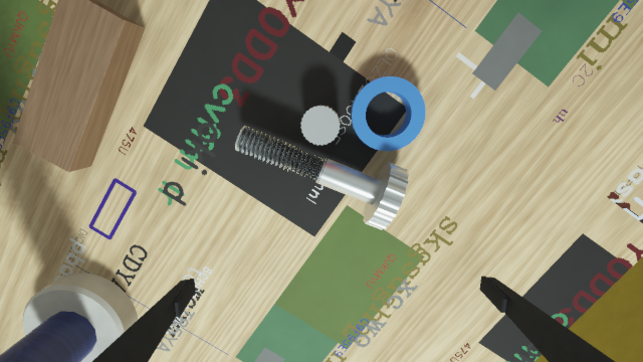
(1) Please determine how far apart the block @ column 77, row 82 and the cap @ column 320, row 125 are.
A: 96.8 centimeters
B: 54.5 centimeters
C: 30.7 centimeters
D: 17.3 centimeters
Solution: D
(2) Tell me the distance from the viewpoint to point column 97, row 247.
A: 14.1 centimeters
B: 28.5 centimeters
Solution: B
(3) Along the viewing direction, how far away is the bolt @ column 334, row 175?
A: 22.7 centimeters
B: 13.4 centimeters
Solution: A
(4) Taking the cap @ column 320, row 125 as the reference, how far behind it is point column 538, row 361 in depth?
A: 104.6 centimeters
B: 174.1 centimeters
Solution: A
